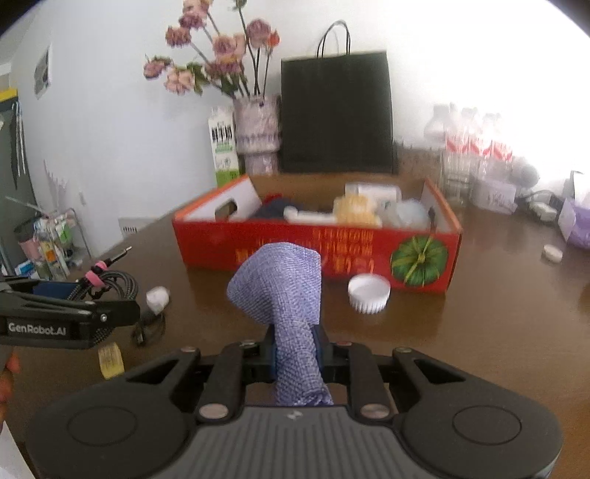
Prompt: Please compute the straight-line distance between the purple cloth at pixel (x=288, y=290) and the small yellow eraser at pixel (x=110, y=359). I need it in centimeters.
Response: 18.5 cm

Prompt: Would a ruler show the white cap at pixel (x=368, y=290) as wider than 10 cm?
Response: no

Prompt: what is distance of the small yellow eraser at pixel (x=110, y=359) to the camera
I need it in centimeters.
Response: 19.4 cm

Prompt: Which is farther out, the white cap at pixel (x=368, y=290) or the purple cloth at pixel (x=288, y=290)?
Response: the white cap

